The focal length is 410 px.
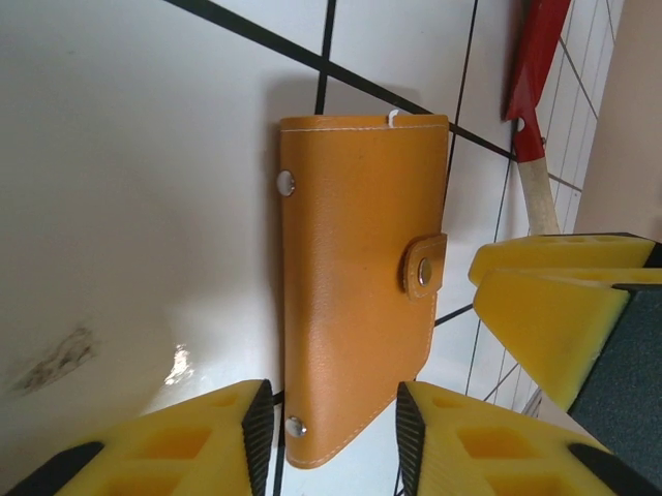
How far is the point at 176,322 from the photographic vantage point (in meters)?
0.093

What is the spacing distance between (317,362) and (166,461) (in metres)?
0.060

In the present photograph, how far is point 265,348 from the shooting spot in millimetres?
118

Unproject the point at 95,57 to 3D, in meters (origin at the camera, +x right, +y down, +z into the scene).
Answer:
(-0.040, -0.033, 0.070)

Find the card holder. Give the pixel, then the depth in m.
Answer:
(357, 289), 0.120 m

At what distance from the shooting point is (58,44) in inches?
2.57

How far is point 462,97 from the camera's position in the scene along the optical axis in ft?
0.633

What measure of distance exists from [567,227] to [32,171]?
60.0 centimetres

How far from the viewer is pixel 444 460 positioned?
0.197 ft

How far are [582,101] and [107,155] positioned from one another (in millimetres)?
511

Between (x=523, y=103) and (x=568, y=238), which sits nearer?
(x=568, y=238)

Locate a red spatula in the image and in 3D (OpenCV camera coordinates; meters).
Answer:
(536, 62), at (0.126, -0.115, 0.247)

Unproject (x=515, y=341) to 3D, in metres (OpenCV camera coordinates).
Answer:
(0.054, 0.026, 0.117)

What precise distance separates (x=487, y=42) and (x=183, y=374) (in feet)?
0.674

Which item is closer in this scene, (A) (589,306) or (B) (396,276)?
(A) (589,306)

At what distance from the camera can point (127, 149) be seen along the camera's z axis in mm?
77

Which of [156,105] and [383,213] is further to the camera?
[383,213]

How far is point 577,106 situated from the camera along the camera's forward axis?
1.411ft

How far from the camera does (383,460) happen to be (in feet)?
0.659
